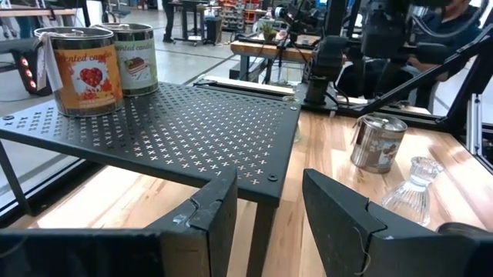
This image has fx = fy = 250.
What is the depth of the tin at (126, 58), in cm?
35.1
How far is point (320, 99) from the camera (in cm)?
74.4
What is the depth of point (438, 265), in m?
0.040
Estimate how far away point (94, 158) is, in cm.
23.7
